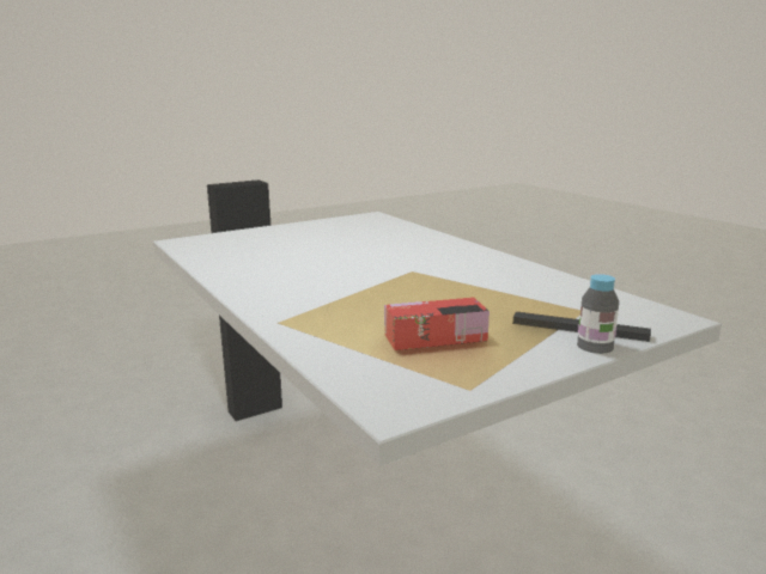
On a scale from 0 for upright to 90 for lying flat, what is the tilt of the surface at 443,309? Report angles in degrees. Around 88 deg
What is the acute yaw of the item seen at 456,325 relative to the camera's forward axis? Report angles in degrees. Around 77 deg
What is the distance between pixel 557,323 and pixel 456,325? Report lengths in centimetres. Around 15.8 cm
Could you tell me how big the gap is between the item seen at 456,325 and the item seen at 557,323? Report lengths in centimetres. Around 5.9 cm
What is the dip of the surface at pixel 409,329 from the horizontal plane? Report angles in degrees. Around 90 deg
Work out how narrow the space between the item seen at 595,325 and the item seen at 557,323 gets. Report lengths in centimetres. Around 1.7 cm
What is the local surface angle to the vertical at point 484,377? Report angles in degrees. Around 89 deg
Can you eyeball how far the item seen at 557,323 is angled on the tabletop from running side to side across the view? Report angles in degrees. Around 22 deg
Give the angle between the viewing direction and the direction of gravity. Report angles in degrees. Around 71 deg
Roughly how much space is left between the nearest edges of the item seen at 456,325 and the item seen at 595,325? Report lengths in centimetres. Around 11.8 cm
